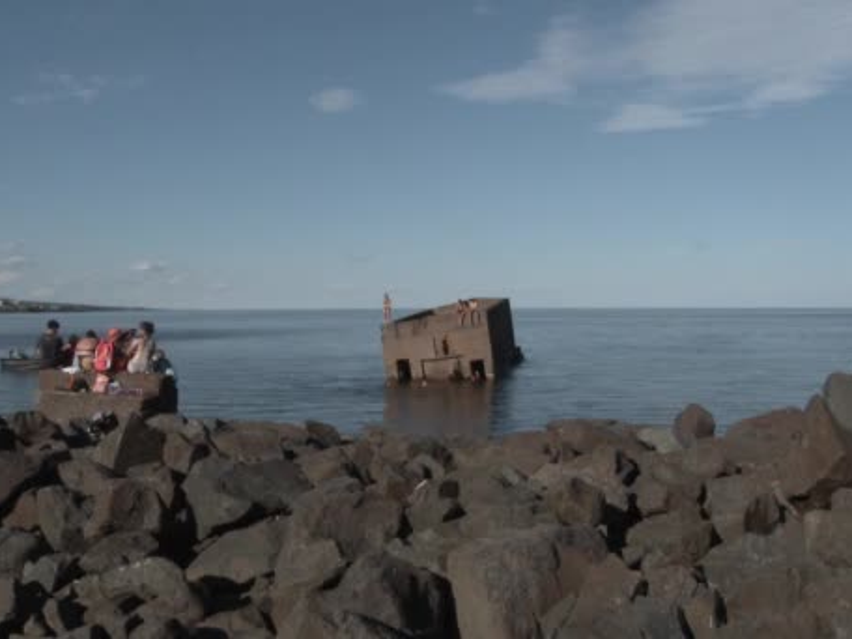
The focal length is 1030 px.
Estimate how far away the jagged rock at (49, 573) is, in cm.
633.6
